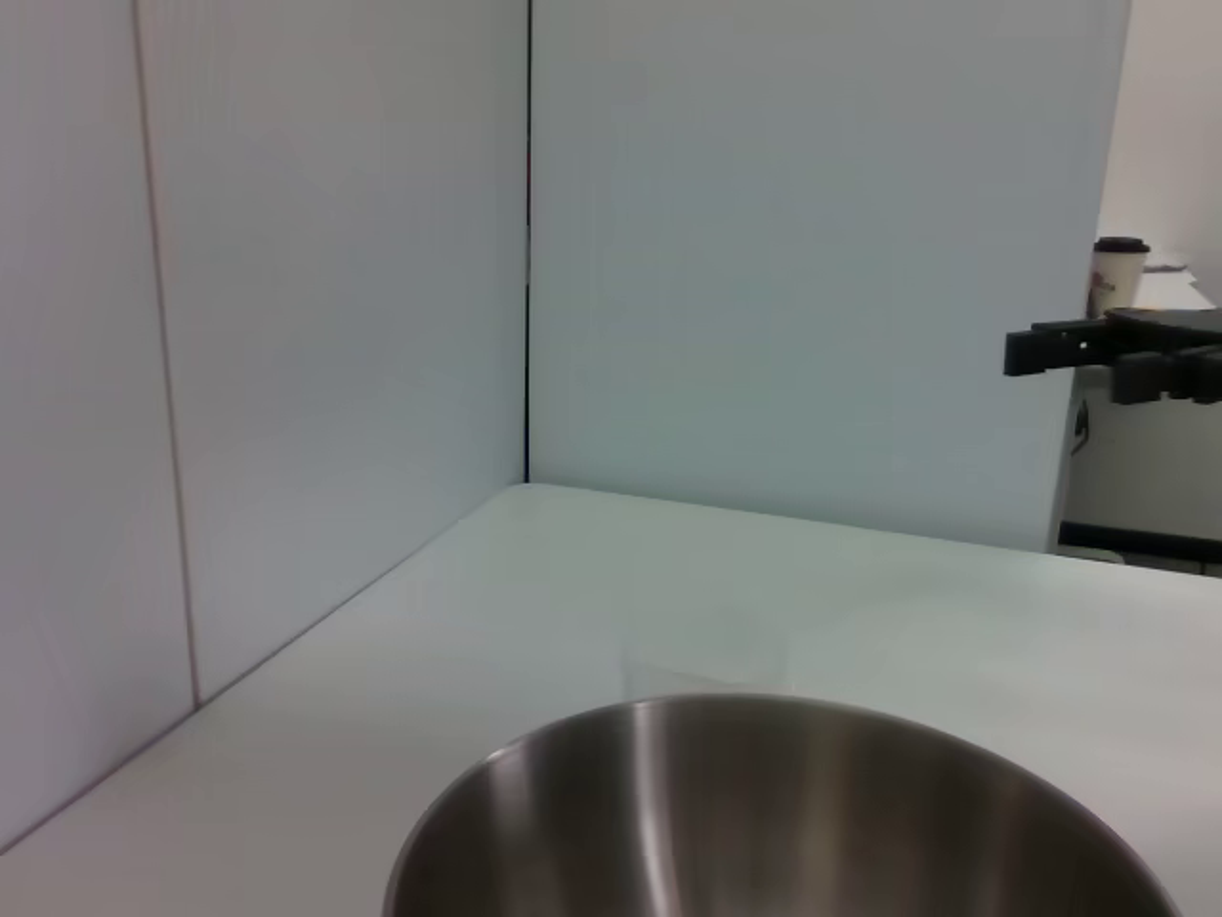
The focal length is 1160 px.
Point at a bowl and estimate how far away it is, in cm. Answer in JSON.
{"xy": [676, 807], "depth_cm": 41.2}
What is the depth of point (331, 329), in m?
0.66
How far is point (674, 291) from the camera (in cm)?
87.5
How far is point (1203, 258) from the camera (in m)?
2.20
